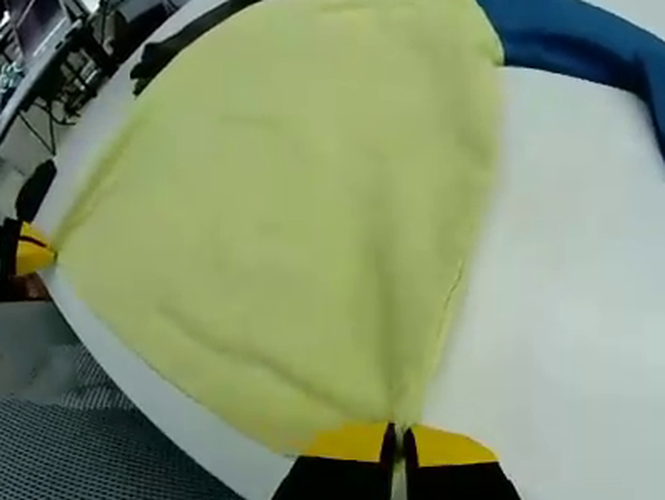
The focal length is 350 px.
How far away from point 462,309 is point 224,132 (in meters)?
0.188

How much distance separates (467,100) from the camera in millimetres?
159

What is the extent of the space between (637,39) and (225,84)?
1.021 ft

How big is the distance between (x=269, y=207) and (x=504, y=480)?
154 mm

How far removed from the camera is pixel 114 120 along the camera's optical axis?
1.119 ft

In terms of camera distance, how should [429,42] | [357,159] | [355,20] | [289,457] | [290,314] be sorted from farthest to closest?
1. [355,20]
2. [429,42]
3. [357,159]
4. [290,314]
5. [289,457]

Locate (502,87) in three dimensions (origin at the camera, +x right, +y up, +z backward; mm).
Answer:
(90, 92, -162)

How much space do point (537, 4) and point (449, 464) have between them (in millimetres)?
294

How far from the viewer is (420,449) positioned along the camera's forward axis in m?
0.082

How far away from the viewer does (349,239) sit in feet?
0.498

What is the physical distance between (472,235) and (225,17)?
37.9cm

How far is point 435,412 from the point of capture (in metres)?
0.110

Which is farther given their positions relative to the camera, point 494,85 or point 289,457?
point 494,85

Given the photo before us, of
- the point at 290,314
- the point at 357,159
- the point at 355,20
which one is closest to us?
the point at 290,314

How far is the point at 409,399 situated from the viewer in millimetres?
115

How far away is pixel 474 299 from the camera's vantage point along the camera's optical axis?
12.2cm

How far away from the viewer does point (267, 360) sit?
0.141 metres

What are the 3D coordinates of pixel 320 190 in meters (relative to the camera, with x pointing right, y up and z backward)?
(-0.006, 0.029, -0.169)

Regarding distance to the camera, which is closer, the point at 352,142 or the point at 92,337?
the point at 352,142

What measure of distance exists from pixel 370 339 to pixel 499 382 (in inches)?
2.00

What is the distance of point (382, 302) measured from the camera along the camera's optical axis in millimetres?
134

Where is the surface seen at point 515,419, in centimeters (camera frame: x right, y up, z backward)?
(6.1, -5.9, -9.9)

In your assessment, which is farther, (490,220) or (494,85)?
(494,85)
